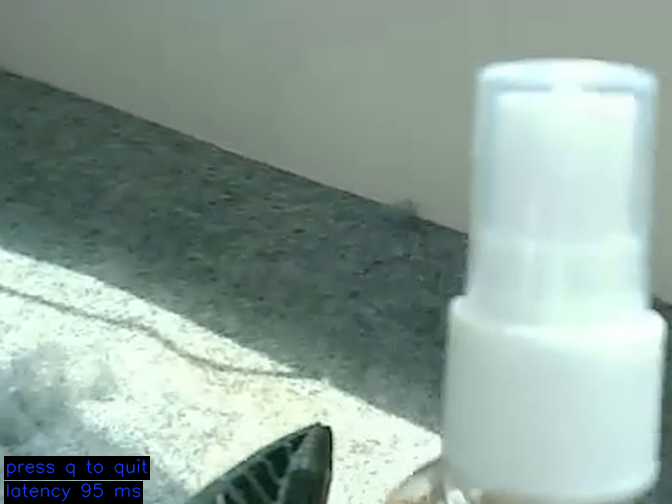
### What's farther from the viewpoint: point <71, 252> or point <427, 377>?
point <71, 252>

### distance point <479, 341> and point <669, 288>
around 0.219 meters

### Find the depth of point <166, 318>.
around 0.270 meters

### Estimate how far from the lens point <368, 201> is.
around 0.344 meters

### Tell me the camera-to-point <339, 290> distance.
around 0.287 meters

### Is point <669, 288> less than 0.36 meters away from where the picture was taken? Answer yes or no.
yes

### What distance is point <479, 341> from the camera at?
around 0.096 meters

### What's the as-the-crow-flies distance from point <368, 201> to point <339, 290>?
around 0.069 meters

